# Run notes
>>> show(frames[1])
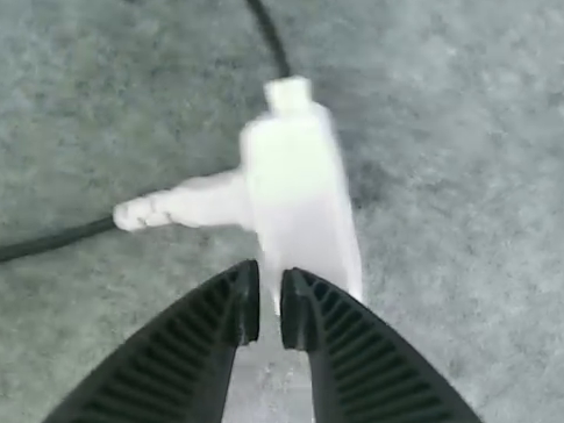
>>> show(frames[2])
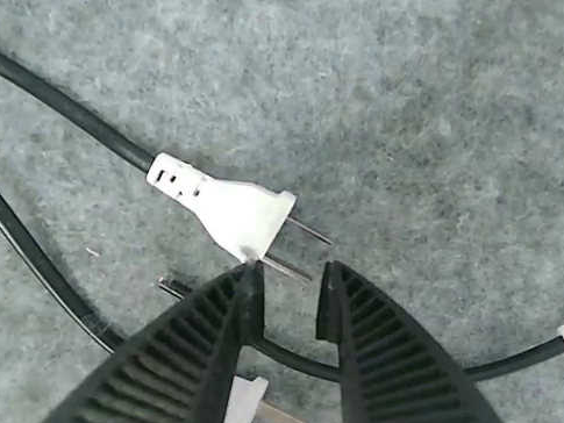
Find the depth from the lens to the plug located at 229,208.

The depth is 14.3 cm.

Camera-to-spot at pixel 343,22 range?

14.7 cm, roughly.

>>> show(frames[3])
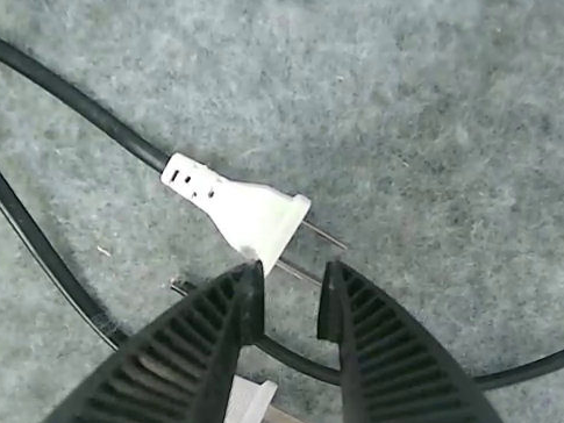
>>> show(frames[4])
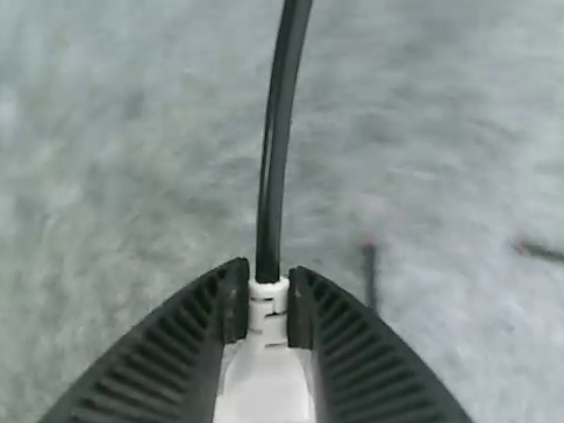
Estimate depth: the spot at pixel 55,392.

Estimated at 15.0 cm.

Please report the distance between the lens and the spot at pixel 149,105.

14.0 cm from the camera.

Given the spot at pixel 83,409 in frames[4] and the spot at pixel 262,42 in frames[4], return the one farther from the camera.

The spot at pixel 262,42 in frames[4] is the farther one.

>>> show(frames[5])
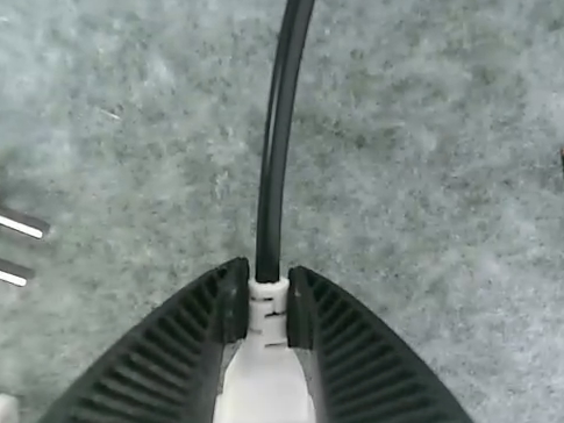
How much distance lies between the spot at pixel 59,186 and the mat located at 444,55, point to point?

Close to 10.0 cm.

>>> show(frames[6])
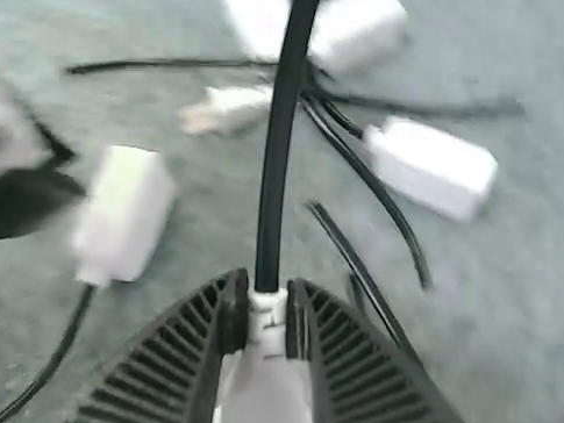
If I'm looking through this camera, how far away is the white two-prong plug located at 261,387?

Depth: 13.1 cm.

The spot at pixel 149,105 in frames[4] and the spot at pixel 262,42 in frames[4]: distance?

The distance is about 3.5 cm.

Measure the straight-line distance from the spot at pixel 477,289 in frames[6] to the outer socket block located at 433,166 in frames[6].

That's roughly 5.8 cm.

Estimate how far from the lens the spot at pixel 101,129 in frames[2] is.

Its depth is about 14.8 cm.

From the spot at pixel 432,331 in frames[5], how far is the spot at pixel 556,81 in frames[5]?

7.5 cm or so.

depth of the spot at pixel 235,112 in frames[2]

Maybe 15.0 cm.

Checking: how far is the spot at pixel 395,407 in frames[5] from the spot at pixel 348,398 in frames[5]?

Approximately 0.8 cm.

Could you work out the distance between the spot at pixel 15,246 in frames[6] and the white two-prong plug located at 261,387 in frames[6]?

I get 14.7 cm.

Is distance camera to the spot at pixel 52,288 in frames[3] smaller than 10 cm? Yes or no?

No.

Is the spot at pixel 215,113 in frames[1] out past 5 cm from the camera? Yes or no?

Yes.

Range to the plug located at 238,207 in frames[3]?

Roughly 14.3 cm.

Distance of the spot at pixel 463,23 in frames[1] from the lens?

Somewhere near 12.8 cm.

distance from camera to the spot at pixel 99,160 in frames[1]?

It's roughly 12.4 cm from the lens.

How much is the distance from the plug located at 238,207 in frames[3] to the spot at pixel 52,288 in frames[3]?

Approximately 6.1 cm.

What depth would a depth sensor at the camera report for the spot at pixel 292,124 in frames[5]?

Somewhere near 13.0 cm.

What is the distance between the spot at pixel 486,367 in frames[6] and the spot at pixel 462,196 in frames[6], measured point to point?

Just about 7.5 cm.

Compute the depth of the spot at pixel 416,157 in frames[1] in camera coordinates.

Its depth is about 13.7 cm.

